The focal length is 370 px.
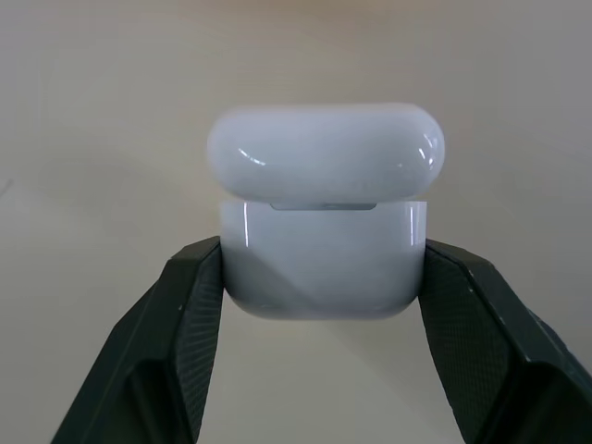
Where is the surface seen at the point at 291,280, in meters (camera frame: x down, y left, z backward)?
(0.013, 0.001, -0.086)

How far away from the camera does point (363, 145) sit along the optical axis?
74mm

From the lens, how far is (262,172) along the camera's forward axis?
0.249 ft

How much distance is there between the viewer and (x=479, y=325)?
0.214 ft

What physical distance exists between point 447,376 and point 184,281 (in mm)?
57

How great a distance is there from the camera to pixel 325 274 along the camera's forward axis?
84mm

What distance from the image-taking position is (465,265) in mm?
74

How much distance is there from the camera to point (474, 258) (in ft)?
0.254

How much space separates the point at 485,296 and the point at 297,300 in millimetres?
40

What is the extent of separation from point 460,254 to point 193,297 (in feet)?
0.188

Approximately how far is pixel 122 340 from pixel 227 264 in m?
0.031

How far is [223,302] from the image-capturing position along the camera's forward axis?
3.63 inches

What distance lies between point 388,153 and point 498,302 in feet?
0.113

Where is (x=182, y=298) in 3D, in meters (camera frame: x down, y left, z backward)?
(0.014, 0.021, -0.067)

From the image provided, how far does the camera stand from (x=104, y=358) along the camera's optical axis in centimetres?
6.2

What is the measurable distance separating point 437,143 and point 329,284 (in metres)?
0.038

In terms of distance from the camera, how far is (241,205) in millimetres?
84

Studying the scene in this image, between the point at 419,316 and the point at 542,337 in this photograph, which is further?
the point at 419,316

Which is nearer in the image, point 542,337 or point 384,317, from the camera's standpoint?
point 542,337

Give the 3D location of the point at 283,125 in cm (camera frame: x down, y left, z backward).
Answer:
(-2.0, 0.2, -7.5)
